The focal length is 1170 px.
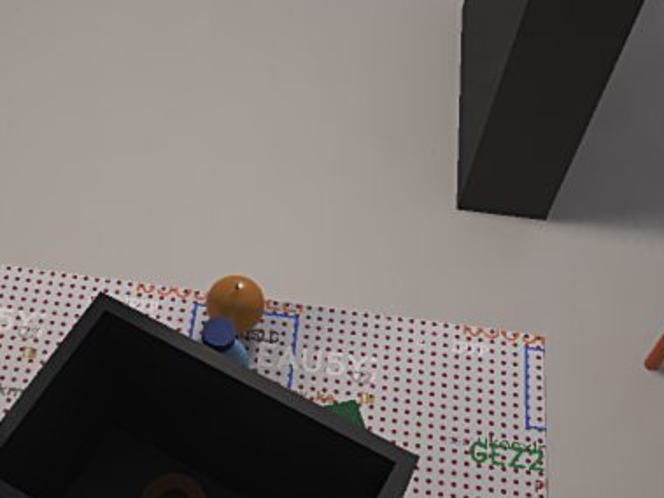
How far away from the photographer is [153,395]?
1050 mm

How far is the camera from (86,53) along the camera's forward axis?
8.354 ft

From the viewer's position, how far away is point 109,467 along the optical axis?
112.0cm

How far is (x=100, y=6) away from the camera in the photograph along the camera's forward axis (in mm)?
2635

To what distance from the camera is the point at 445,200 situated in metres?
2.42

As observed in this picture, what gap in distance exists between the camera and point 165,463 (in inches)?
44.47
